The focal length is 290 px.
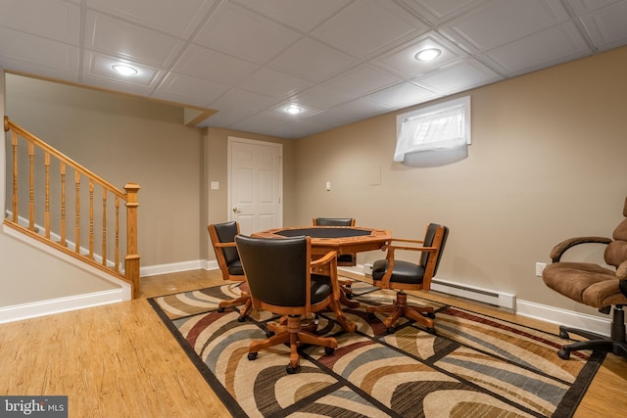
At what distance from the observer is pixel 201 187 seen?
4754 millimetres

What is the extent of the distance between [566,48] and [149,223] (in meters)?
5.07

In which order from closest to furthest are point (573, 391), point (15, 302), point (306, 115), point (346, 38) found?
point (573, 391) < point (346, 38) < point (15, 302) < point (306, 115)

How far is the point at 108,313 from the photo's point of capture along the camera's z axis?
2.74 metres

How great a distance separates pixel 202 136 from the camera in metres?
4.72

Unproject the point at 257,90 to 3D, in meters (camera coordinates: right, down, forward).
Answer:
(-0.61, -1.28, 3.11)

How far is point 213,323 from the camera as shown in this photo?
8.28ft

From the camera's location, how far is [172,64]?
250cm

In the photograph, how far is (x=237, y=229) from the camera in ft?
9.59

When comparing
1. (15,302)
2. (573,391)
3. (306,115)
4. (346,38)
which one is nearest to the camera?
(573,391)

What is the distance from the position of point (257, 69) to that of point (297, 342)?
7.57 ft

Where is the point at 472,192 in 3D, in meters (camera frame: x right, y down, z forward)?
(1.71, -0.18, 3.10)

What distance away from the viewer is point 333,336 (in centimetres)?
230

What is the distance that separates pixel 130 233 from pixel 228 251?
1.39 meters

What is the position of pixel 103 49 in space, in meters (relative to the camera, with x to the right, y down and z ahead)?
(-1.63, -1.24, 2.24)

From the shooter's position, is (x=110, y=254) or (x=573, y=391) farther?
(x=110, y=254)

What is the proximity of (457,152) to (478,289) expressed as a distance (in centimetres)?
149

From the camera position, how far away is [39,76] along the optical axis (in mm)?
2750

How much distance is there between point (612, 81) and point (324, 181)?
3475 mm

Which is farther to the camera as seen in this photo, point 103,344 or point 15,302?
point 15,302

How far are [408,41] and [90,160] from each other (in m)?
4.09

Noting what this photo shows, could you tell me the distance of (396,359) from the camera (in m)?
1.93

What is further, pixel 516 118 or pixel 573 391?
pixel 516 118
